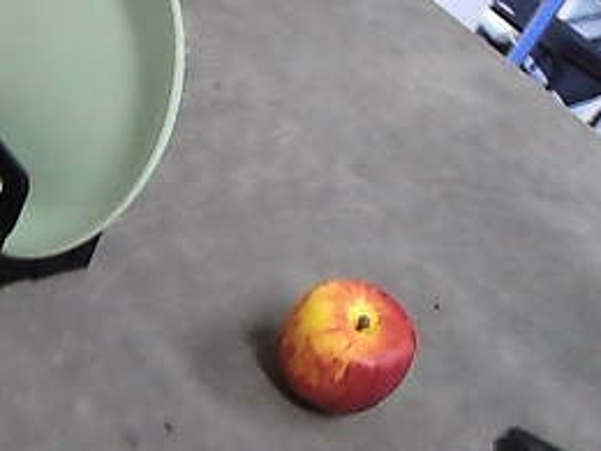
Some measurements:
direct distance the apple at (x=347, y=343)–point (x=340, y=132)	31.1 cm
depth at the apple at (x=347, y=343)	57.4 cm
point (x=357, y=114) z distance from camera	88.6 cm
point (x=537, y=21) farther than point (x=340, y=132) by	61.4 cm
3D distance between point (x=357, y=114) and point (x=206, y=179)	19.6 cm
point (x=493, y=285) camera depth	78.4 cm
